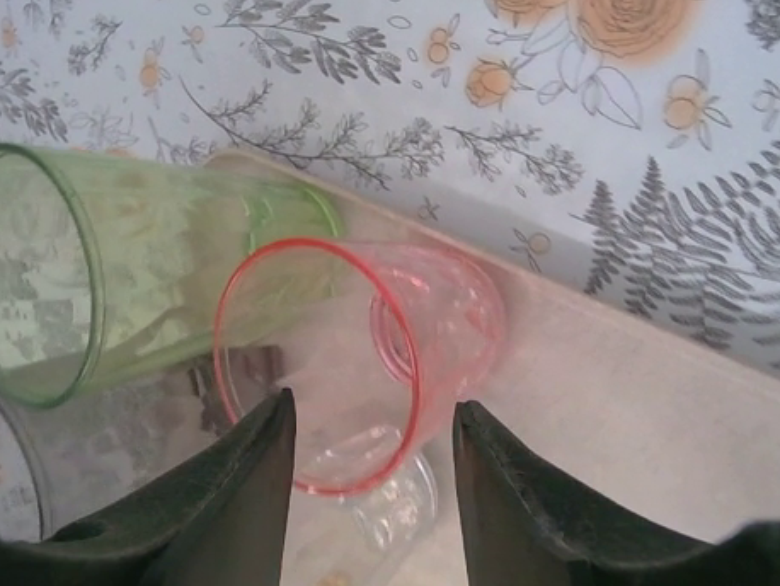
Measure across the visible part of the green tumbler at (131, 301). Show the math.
True size: about 7.2 cm
Opposite edges: (120, 382), (151, 163)
Size in the image = sqrt((151 - 120)^2 + (382 - 163)^2) = 221 px
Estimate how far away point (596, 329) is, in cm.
25.1
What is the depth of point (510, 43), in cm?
25.4
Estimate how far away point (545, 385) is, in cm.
26.6
